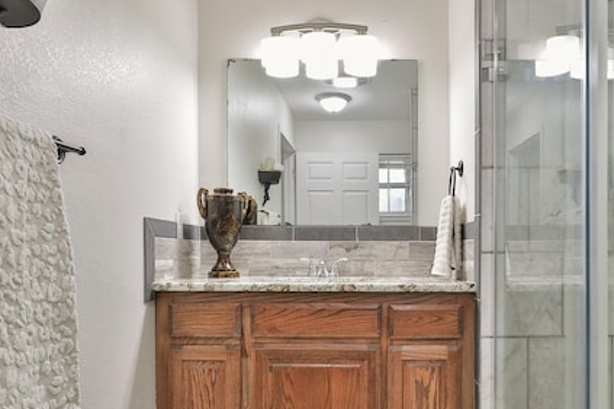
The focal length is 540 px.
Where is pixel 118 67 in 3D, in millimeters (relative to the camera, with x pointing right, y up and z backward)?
(-576, 420, -1739)

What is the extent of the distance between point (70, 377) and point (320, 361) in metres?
1.00

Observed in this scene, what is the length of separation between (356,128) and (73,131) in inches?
57.7

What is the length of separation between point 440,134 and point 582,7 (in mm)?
1408

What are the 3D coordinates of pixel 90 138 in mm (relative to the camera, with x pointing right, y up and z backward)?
(-587, 178, -1542)

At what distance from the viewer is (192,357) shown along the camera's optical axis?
2.03 metres

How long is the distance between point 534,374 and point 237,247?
5.09 ft

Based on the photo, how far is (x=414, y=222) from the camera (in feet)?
8.42

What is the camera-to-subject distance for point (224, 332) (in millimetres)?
2028

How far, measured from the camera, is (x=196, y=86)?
2689 millimetres

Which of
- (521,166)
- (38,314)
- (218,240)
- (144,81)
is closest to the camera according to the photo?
(38,314)

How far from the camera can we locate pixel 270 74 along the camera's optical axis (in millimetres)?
2662

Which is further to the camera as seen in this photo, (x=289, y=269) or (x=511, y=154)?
(x=289, y=269)

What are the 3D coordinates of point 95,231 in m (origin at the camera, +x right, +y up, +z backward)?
(-0.58, -0.08, -1.55)

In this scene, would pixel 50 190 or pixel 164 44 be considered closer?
pixel 50 190

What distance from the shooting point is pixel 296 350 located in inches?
78.6

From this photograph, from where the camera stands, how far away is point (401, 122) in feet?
8.58

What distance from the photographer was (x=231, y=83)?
8.85 feet

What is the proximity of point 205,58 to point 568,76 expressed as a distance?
6.12 feet

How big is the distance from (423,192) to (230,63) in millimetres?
1131

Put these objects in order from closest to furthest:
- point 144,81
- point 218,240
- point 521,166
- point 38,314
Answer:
1. point 38,314
2. point 521,166
3. point 144,81
4. point 218,240

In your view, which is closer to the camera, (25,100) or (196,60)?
(25,100)

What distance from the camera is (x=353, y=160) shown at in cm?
263
